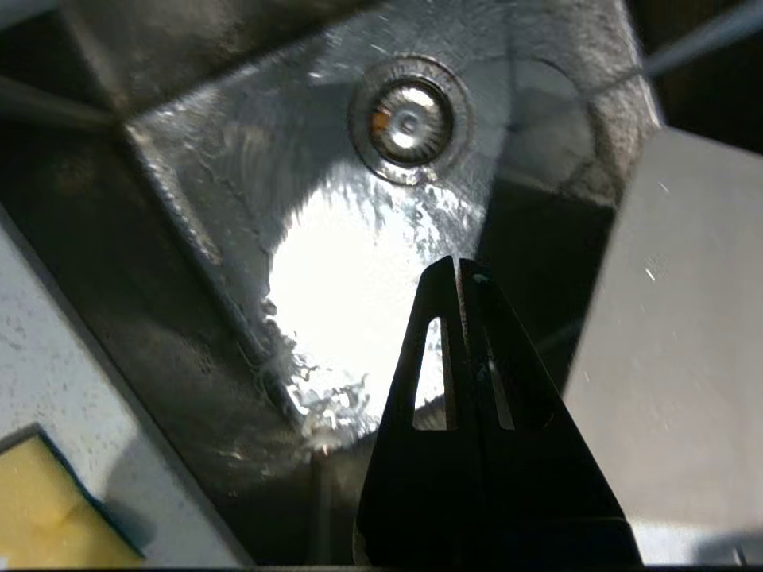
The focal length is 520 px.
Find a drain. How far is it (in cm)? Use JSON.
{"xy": [409, 104], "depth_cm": 48.3}
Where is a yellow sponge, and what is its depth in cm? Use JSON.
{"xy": [13, 511], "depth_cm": 26.1}
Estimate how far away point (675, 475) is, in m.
0.365
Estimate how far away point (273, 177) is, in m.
0.471
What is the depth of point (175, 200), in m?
0.453
